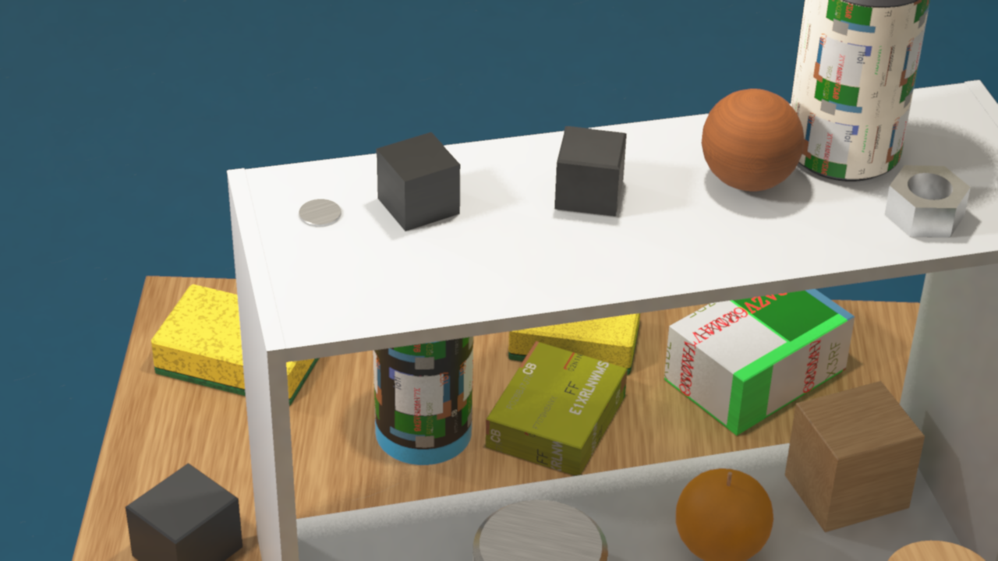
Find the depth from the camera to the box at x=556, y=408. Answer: Maybe 54.2 inches.
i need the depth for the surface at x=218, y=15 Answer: Maybe 117.9 inches.
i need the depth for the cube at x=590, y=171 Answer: The cube at x=590, y=171 sits about 42.7 inches away.
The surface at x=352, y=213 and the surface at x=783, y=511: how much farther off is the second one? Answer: About 9.1 inches further away.
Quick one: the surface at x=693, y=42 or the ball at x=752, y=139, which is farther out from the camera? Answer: The surface at x=693, y=42 is the more distant one.
